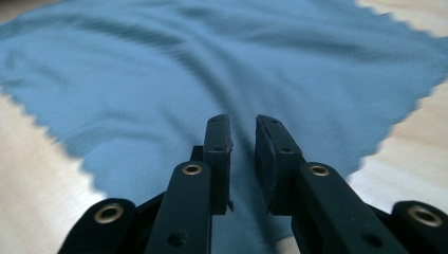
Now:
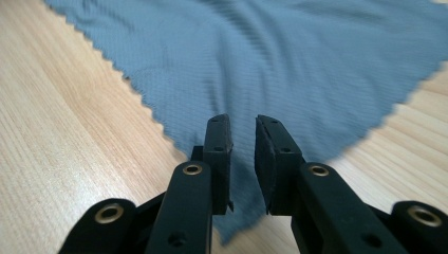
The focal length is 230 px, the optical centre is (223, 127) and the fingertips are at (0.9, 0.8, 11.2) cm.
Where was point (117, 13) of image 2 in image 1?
[50, 67]
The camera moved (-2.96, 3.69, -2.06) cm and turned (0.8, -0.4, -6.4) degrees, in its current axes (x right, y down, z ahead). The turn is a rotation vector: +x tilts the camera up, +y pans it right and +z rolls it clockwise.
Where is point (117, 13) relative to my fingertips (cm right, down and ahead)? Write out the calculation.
In image 1: (50, 67)
Lens distortion: small
With the camera's turn undone = (50, 67) rotated by (-0.8, 0.4, 6.4) degrees = (61, 52)
Shift in x = 61 - 117 = -56 px
Pixels from centre = 61 - 223 = -162 px
Depth = (focal length · move right - pixels from centre · move ahead) / shift = (230 · (-2.96) - (-162) · (-2.06)) / (-56) = (-680.8 - 333.72) / (-56) = -1014.52 / (-56) = 18.1 cm
Right of the camera = (x - centre x) · depth / focal length = (117 - 223) · 18.1 / 230 = -8.3 cm
Down from the camera = (y - centre y) · depth / focal length = (13 - 127) · 18.1 / 230 = -9.0 cm
Offset = (right, down, depth) - fingertips = (-8.3, -9.0, 18.1) - (0.9, 0.8, 11.2) = (-9.2, -9.8, 6.9) cm
Between the fingers? no
